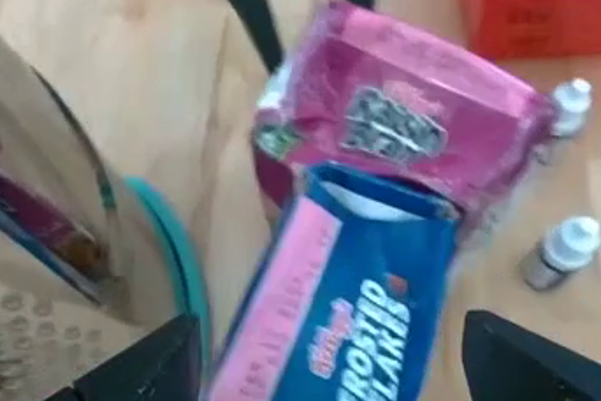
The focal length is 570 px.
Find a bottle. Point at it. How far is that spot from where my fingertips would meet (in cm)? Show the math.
Where the fingertips would meet: pixel (328, 332), depth ≈ 11.0 cm
Bottle: pixel (561, 254), depth ≈ 21.7 cm
Forward = object depth - fingertip depth = 21.7 - 11.0 = 10.7 cm
Right of the fingertips ≈ 10.0 cm
Down from the fingertips ≈ -1.1 cm
Distance = √(forward² + right² + down²) = √(10.7² + 10.0² + (-1.1)²) = 14.7 cm
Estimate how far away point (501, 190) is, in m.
0.14
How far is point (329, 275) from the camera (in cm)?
12.8
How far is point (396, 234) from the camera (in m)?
0.14
